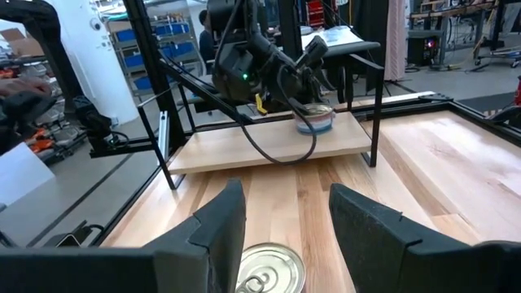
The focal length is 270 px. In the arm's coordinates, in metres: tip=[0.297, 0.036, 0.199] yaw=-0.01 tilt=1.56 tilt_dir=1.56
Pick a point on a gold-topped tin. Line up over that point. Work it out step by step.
Gold-topped tin: pixel (264, 269)
Going straight down, the gripper lands: below the picture
Error right in the picture ≈ -0.037 m
Error up in the picture ≈ 0.117 m
Picture right, in the arm's axes = (cos(yaw), sin(yaw)) = (cos(-0.01), sin(-0.01)) = (1.000, -0.010)
Picture up, in the arm's axes = (-sin(yaw), cos(yaw)) = (0.010, 1.000)
Move = error right * picture right + error up * picture up = -0.037 * (1.000, -0.010) + 0.117 * (0.010, 1.000) = (-0.036, 0.117) m
Target = tip + move = (0.297, 0.036) + (-0.036, 0.117) = (0.261, 0.153) m
Distance to move = sqrt((-0.036)^2 + 0.117^2) = 0.122 m
Already lined up (within 0.02 m)? 0.122 >= 0.02, so no
